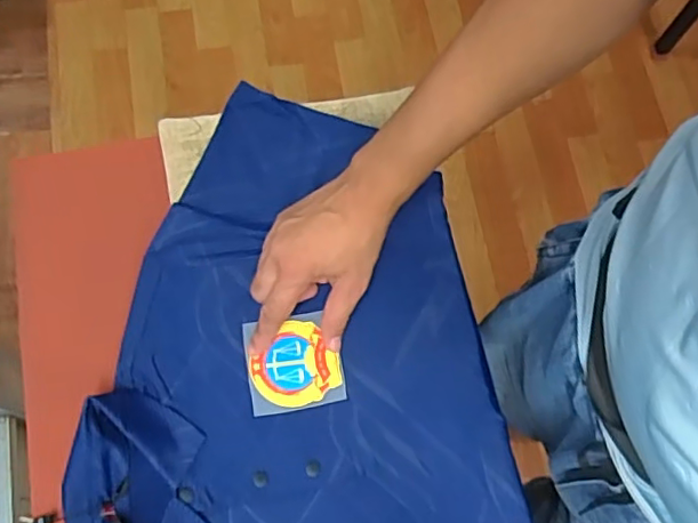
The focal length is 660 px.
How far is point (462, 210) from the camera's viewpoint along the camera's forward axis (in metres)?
1.48

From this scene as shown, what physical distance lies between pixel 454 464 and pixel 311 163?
30.5 centimetres

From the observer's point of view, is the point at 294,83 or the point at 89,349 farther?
the point at 294,83

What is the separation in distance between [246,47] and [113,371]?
48.33 inches

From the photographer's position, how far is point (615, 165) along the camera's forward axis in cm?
156.9

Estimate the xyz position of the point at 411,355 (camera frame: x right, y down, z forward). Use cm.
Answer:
(5.6, 8.4, 59.2)

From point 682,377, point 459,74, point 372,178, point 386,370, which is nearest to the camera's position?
point 682,377

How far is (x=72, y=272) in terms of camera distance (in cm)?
61.7

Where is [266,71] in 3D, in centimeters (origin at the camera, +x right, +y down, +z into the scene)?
(-20.1, -46.2, 162.0)

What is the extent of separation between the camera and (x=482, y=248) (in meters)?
1.48

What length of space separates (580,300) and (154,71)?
1.39 metres

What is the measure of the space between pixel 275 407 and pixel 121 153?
294 millimetres

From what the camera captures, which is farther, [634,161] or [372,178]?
[634,161]

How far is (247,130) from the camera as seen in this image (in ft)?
2.14

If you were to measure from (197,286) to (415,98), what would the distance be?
0.836 ft

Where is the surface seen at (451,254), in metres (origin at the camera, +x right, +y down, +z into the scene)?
(0.095, -0.007, 0.618)

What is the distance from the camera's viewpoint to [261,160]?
0.64 meters

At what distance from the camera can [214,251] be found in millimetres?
608

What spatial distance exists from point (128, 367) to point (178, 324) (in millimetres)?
56

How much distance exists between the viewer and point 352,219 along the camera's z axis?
1.709ft

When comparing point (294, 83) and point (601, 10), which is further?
point (294, 83)

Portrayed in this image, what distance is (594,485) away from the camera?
487 millimetres

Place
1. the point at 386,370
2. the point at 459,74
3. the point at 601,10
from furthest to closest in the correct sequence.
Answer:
1. the point at 386,370
2. the point at 459,74
3. the point at 601,10
